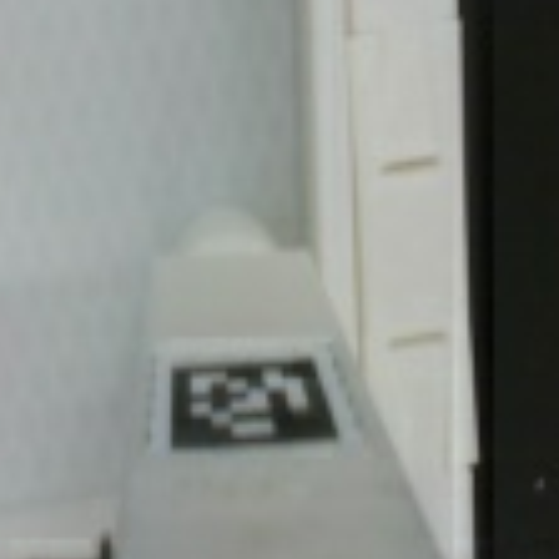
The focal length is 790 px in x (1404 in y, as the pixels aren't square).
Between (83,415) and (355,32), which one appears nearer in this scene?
(355,32)

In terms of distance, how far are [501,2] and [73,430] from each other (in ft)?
0.369

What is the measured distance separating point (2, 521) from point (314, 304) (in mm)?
97

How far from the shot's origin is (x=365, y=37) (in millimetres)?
155

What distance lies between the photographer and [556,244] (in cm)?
19.1

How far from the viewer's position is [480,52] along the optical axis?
18.5cm

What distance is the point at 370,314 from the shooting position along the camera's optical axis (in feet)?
0.525

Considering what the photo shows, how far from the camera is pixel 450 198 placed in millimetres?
159

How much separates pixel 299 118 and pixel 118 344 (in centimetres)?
5.1

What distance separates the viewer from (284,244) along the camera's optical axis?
18.2cm

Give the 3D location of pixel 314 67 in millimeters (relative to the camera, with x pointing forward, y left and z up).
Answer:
(155, -7, 23)

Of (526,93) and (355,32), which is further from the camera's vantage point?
(526,93)

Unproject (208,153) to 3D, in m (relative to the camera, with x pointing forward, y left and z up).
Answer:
(0.179, 0.016, 0.016)

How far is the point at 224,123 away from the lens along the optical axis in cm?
17.8

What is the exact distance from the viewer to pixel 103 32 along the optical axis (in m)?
0.173

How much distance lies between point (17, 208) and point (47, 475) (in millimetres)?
36

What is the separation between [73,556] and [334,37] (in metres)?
0.079

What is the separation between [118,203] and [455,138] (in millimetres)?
74

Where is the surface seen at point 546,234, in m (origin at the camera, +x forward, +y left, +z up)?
(0.191, -0.062, 0.006)

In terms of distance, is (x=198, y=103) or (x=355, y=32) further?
(x=198, y=103)

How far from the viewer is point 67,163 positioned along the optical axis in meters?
0.175
